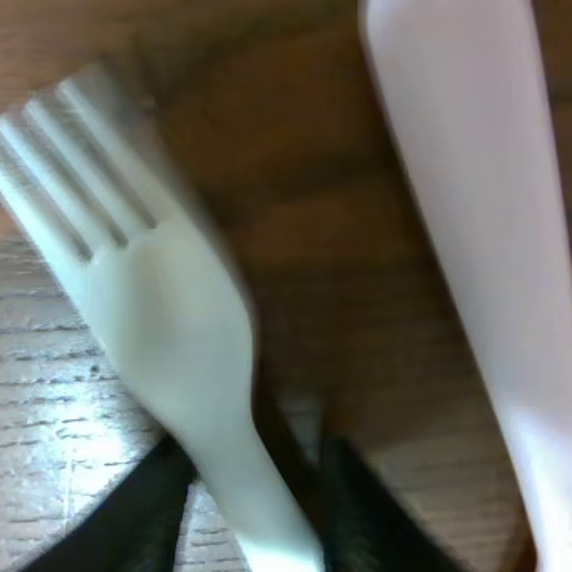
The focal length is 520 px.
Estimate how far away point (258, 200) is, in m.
0.084
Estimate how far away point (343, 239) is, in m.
0.085
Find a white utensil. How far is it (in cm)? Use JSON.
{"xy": [70, 159], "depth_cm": 7.9}
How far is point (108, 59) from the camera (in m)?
0.079
